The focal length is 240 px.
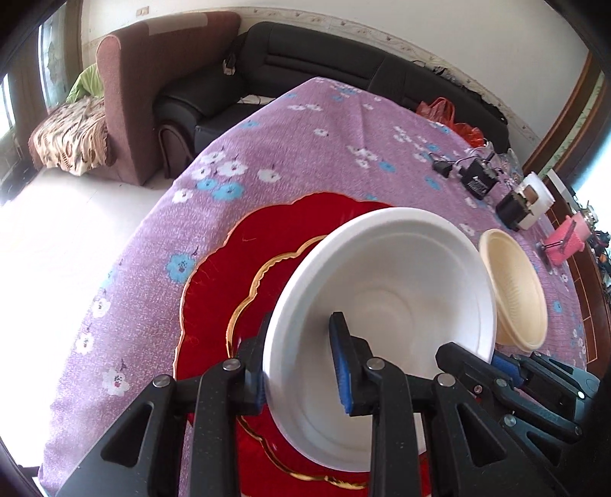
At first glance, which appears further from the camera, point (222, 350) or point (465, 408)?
point (222, 350)

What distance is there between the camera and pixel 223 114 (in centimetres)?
92.8

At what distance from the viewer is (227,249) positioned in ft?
0.40

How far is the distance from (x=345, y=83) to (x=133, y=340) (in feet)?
4.63

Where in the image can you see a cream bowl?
(516, 291)

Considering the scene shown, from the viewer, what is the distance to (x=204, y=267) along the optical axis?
110 millimetres

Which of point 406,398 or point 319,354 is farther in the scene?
point 319,354

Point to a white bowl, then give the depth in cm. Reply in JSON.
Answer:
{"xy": [382, 291], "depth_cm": 13.3}

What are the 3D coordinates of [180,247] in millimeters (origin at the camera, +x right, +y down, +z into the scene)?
(-88, -7, 150)

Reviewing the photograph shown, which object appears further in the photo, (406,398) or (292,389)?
(292,389)

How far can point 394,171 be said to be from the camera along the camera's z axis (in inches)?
11.14

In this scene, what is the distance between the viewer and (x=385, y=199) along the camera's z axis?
0.24 m

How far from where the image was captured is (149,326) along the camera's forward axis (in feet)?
0.39

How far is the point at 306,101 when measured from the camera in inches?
12.93

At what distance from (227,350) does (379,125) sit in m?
0.42

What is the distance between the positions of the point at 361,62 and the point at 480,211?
1185 mm

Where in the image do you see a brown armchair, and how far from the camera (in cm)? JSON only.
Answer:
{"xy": [153, 96], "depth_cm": 74.6}

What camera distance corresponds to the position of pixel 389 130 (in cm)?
36.5

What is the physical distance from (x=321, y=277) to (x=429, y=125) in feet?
1.86

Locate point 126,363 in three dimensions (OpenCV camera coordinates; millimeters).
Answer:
(-109, 65, 102)
